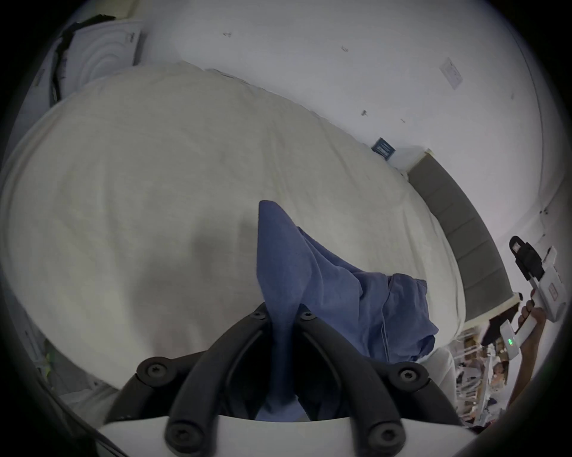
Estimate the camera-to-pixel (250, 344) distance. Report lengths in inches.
2.5
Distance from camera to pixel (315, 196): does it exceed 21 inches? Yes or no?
no
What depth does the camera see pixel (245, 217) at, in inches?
8.3
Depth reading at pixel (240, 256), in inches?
7.2
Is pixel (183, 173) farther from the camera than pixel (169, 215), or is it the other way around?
pixel (183, 173)
